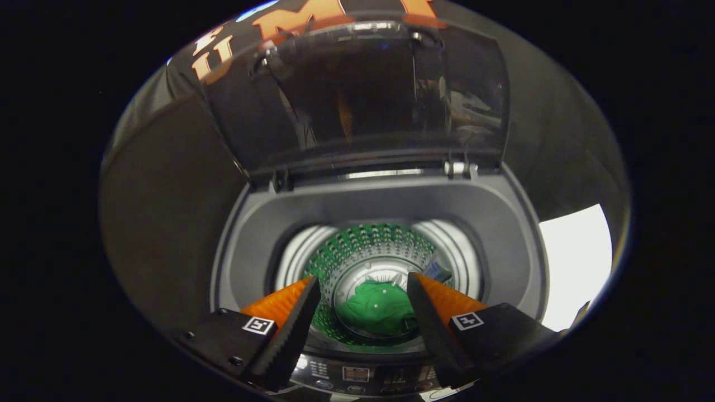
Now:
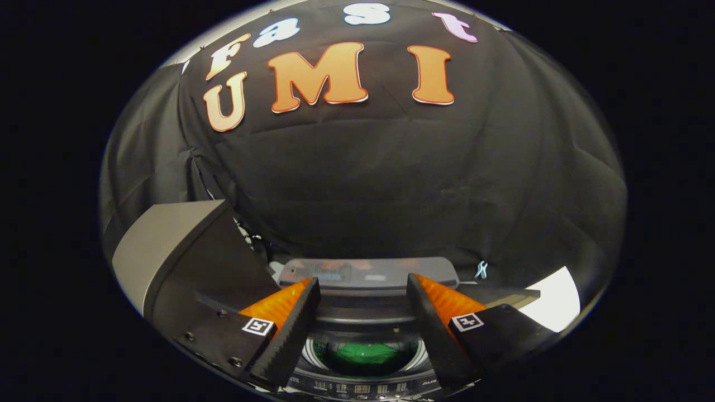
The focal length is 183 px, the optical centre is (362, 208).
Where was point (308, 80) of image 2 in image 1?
[293, 22]
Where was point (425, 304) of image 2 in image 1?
on the gripper
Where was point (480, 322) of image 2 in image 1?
on the gripper
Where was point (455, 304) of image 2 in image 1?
on the gripper
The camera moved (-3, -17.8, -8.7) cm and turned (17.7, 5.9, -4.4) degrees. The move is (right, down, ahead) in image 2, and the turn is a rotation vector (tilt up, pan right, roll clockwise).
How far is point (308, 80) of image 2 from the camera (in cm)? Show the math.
Same point in image 1: (293, 22)
Lens distortion: too large to triangulate
Depth by eye ≈ 48.8 cm
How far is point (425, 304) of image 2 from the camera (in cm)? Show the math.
Same point in image 1: it moves with the camera, so can't triangulate
Depth by eye ≈ 9.5 cm
